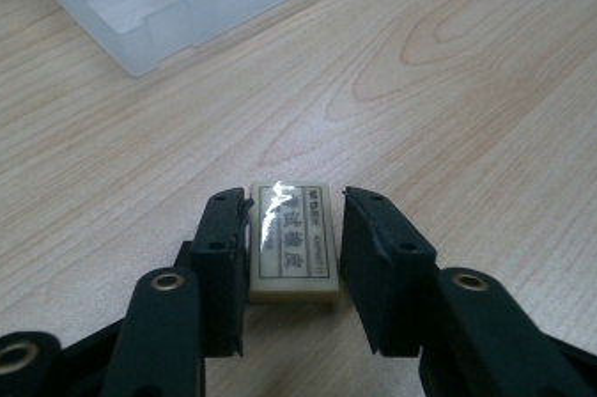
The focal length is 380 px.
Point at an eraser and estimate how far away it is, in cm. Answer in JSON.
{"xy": [291, 238], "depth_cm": 9.3}
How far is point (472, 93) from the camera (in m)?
0.146
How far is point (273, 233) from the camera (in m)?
0.093
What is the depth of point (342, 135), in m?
0.136
